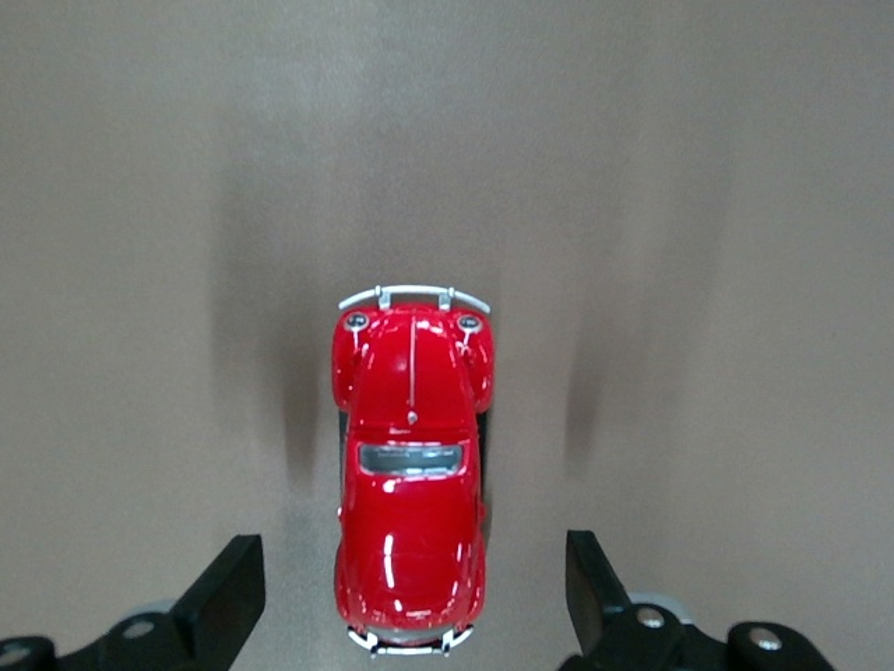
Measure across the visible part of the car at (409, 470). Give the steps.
True size: about 4.0 cm
Endpoints: (341, 470), (482, 470)
Size in the image = 482 - 341 = 141 px
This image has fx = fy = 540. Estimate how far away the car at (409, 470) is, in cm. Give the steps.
Depth = focal length * true size / size in the image = 540 * 4.0 / 141 = 15.3 cm
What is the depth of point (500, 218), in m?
0.16
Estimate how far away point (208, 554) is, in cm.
17.6
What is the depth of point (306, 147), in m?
0.16
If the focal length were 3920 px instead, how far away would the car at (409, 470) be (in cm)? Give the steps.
Depth = focal length * true size / size in the image = 3920 * 4.0 / 141 = 111.2 cm
